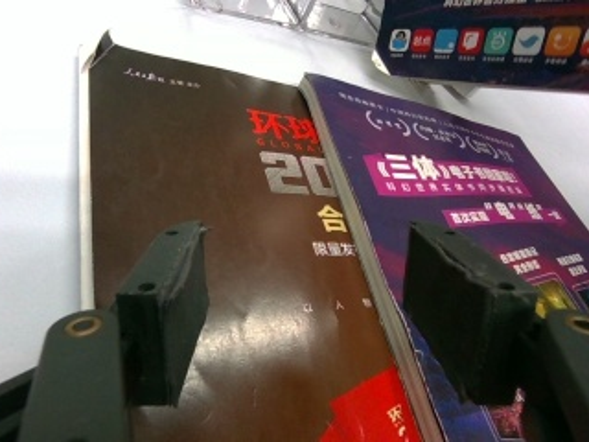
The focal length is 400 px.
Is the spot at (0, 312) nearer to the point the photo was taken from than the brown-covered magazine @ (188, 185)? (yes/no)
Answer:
yes
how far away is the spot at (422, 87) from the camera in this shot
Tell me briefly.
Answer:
Around 30.0 cm.
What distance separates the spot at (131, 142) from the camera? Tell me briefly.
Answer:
It's roughly 14.4 cm from the lens.
